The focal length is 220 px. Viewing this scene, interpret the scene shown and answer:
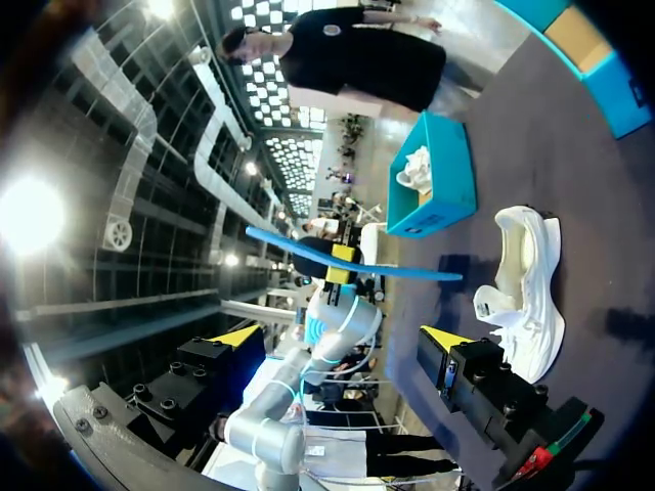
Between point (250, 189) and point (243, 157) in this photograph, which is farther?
point (250, 189)

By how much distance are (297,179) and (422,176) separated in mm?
7840

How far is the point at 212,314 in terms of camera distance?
578.4 centimetres

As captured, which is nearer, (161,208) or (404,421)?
(404,421)

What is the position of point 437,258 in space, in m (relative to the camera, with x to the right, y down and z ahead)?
(0.313, 0.022, 0.658)

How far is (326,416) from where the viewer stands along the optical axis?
8.080ft

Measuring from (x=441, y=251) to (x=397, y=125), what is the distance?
4045mm

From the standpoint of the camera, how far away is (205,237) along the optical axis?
558.6cm

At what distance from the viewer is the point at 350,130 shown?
6.83 meters

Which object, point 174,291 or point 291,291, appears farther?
point 291,291

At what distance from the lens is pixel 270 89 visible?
505.3 centimetres

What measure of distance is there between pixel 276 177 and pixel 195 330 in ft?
20.44

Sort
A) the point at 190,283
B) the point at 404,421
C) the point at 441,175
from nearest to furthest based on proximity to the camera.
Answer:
the point at 441,175 < the point at 404,421 < the point at 190,283

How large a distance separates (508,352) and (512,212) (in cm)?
22.1

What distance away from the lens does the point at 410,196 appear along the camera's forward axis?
2.734 ft

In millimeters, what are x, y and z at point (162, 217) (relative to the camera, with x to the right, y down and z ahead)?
(-4281, -814, 3771)

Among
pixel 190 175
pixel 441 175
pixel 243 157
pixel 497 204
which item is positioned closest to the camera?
pixel 497 204

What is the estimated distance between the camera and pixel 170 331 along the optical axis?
3900 mm

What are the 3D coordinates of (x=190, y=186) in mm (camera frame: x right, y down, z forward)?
(-4045, -1737, 4556)

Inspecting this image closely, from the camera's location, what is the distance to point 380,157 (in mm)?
4806

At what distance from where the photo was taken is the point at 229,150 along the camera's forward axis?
226.40 inches

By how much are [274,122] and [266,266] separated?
546.9cm

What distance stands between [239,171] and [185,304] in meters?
4.76
